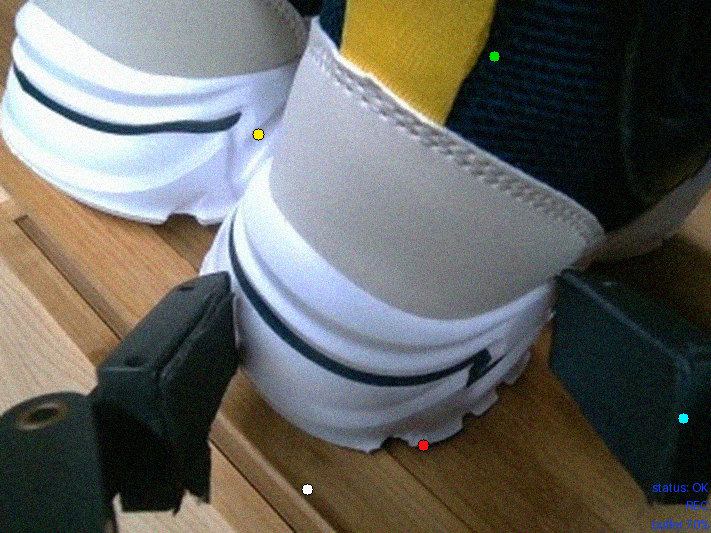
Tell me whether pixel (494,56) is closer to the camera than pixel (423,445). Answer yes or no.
yes
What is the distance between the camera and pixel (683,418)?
6.5 cm
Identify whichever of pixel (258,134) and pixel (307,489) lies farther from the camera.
pixel (258,134)
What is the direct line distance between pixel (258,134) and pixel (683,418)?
11.2 cm
